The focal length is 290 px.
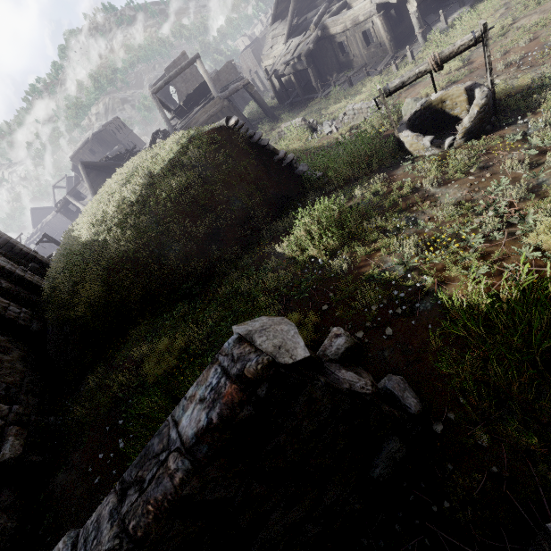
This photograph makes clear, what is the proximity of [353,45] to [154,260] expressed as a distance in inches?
811

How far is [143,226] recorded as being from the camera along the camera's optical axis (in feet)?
23.5

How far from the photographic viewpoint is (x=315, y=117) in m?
17.0

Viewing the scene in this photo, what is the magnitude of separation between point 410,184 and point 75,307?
27.4ft

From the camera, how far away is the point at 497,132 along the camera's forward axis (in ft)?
20.8

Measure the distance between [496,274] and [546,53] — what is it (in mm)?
8849

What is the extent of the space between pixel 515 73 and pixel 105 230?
12276mm

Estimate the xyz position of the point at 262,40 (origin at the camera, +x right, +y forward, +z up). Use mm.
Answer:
(-2423, 52457, 42501)

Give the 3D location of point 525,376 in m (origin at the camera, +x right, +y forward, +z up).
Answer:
(2.29, 2.58, -0.93)

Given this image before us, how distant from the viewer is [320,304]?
4.88 metres

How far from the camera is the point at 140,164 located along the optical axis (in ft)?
26.8

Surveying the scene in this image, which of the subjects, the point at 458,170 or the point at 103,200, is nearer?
the point at 458,170

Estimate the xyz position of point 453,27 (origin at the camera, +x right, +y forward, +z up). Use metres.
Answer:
(9.34, 15.11, 13.03)

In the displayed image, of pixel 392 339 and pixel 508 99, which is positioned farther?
pixel 508 99

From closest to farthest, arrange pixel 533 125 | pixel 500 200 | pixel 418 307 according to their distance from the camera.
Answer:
pixel 418 307
pixel 500 200
pixel 533 125

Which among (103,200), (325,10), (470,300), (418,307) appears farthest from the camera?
(325,10)

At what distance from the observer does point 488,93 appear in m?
6.33

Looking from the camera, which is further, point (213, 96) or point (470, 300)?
point (213, 96)

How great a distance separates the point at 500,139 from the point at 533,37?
7.14 metres

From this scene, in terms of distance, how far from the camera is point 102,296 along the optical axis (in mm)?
6887

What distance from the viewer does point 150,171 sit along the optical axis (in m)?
7.70

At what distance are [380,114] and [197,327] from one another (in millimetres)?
9586

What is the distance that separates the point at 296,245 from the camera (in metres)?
6.16
